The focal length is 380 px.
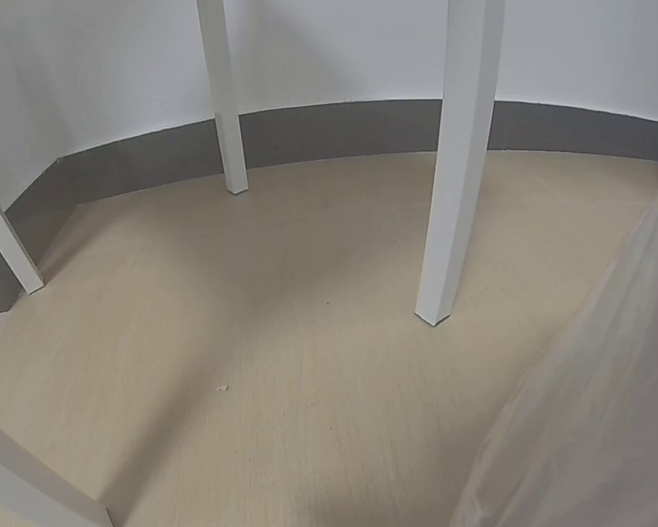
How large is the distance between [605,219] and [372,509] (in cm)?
54.5

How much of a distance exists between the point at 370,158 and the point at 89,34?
0.492 meters

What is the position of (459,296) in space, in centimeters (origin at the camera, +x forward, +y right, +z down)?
(37.4, 13.2, 3.0)

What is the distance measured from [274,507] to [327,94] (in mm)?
595

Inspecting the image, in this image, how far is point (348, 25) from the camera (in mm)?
556

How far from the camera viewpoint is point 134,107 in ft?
1.833

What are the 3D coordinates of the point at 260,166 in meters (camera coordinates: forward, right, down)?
(0.651, -0.116, -0.170)

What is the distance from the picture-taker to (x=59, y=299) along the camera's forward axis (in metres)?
0.398

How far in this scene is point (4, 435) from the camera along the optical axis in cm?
13.3

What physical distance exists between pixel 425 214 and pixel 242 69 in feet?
1.163

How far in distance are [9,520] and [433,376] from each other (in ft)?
1.208

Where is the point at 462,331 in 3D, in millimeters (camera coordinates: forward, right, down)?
(336, 125, 59)

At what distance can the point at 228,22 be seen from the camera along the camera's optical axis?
0.521 m

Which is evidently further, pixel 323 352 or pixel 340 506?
pixel 323 352

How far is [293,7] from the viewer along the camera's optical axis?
0.528 m

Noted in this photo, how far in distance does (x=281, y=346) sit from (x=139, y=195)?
17.45 inches

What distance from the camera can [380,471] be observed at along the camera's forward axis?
0.230 metres

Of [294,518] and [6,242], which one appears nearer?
[294,518]

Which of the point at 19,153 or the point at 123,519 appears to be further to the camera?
the point at 19,153

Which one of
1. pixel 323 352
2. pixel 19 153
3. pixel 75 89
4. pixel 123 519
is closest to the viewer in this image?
pixel 123 519

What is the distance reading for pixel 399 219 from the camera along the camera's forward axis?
493mm

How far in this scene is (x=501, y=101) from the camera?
657 mm

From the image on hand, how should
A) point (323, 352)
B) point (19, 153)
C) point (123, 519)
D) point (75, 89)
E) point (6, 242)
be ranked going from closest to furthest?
point (123, 519) → point (323, 352) → point (6, 242) → point (19, 153) → point (75, 89)
